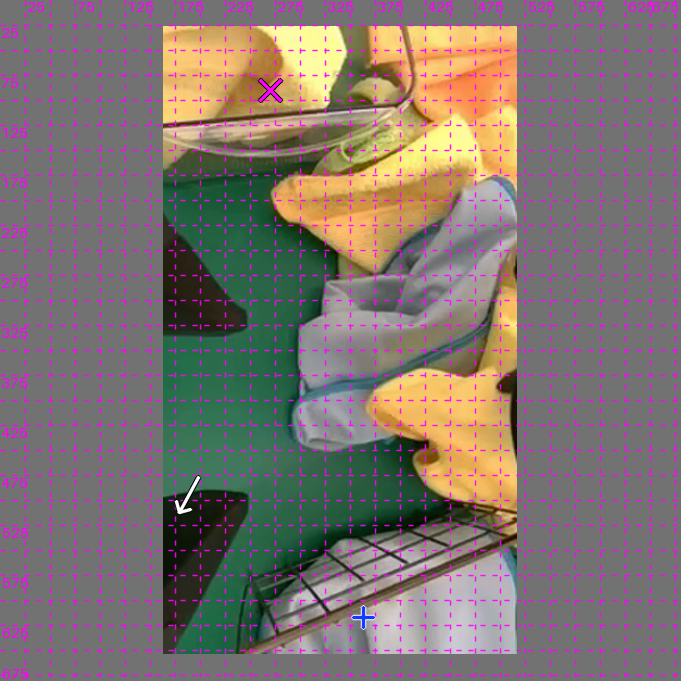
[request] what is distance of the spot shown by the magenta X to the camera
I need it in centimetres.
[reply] around 25.3 cm
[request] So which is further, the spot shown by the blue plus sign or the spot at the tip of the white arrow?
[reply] the spot shown by the blue plus sign
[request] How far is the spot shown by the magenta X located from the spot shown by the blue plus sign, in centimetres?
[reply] around 30.6 cm
